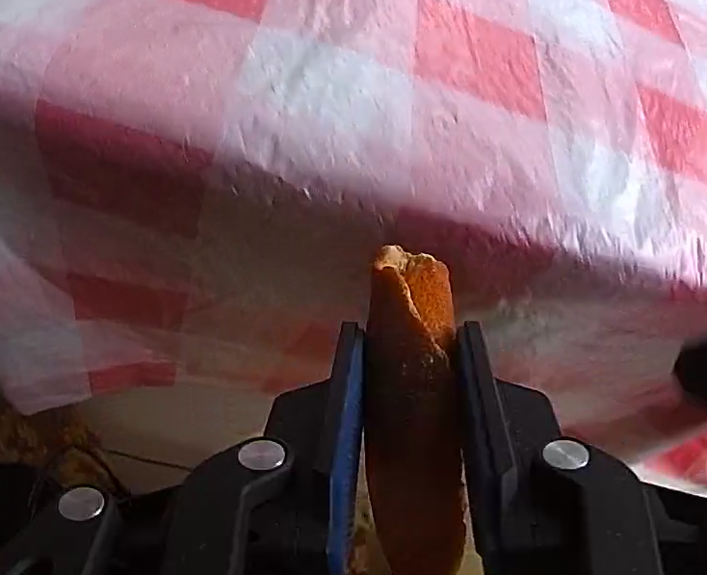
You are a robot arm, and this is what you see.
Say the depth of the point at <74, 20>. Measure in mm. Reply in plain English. In this image, the depth of the point at <74, 20> is roughly 157 mm.
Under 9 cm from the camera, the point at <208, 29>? nope
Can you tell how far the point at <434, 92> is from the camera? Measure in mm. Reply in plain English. The z-distance from the camera to the point at <434, 92> is 195 mm.
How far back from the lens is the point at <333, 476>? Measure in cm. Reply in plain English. In this image, the depth of the point at <333, 476> is roughly 8 cm.
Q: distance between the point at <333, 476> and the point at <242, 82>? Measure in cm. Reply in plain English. The distance of the point at <333, 476> from the point at <242, 82> is about 13 cm.
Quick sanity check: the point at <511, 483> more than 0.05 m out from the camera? yep
